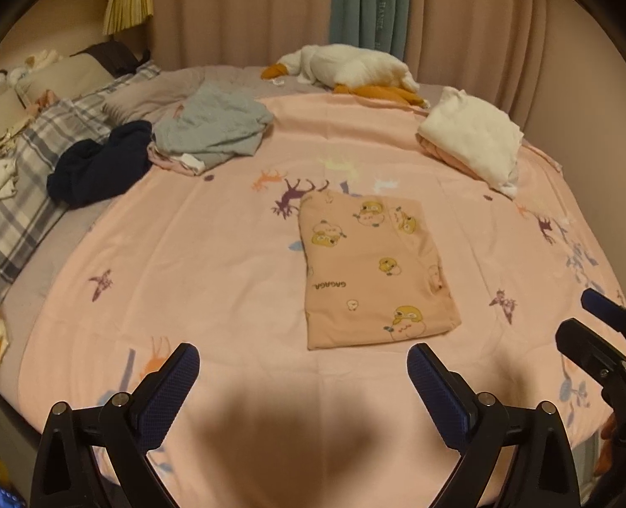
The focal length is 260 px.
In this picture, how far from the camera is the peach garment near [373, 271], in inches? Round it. 11 inches
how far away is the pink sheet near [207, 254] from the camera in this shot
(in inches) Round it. 13 inches
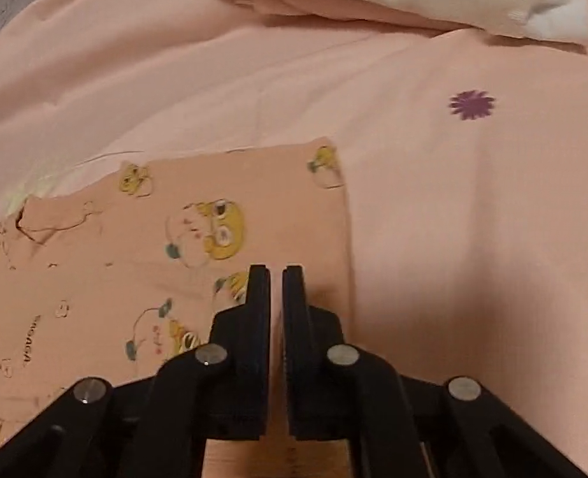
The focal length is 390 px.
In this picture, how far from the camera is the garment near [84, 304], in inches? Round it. 8 inches
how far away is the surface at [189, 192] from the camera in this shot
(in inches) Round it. 9 inches
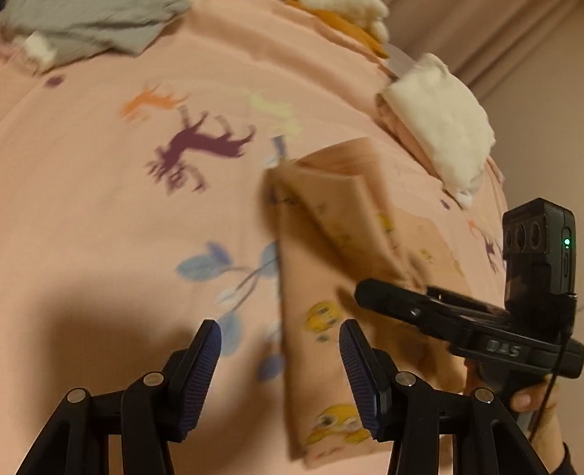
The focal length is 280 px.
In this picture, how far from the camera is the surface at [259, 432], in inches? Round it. 5 inches
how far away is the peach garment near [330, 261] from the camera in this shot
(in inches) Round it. 8 inches
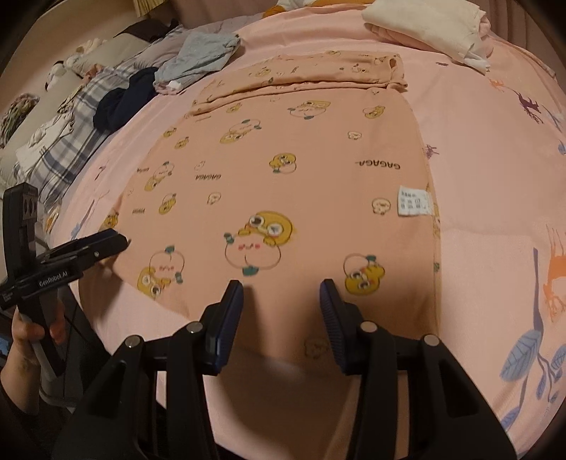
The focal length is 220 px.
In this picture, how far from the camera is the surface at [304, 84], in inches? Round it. 10 inches
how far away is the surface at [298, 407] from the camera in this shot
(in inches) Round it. 3 inches
